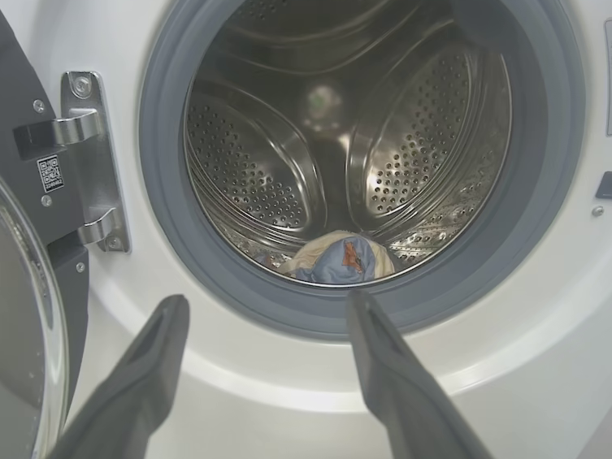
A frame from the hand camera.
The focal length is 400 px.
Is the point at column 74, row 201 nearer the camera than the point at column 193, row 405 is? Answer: Yes.
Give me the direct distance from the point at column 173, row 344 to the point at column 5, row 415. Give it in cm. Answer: 16.4 centimeters.
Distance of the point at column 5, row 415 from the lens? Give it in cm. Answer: 17.7 centimeters.
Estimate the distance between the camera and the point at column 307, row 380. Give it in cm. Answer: 39.9 centimeters.
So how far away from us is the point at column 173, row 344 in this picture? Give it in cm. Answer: 8.5 centimeters.
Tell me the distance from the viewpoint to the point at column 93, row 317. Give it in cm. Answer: 33.5 centimeters.
